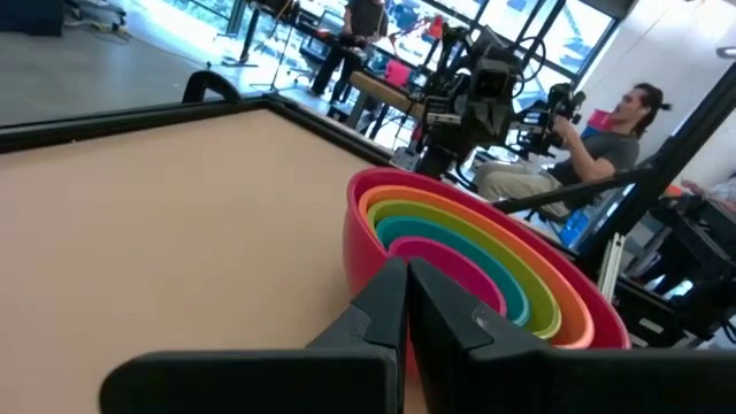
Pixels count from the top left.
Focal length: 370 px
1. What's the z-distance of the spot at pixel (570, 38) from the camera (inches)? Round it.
Maybe 162 inches.
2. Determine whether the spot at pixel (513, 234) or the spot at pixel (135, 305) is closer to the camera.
Going with the spot at pixel (135, 305).
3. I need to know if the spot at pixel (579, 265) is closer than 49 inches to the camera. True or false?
true
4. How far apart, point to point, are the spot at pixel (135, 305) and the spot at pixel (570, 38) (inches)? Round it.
Straight line: 195 inches.
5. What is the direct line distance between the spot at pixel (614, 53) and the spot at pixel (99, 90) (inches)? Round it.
About 195 inches apart.
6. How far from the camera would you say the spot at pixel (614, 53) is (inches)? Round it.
Depth: 160 inches.
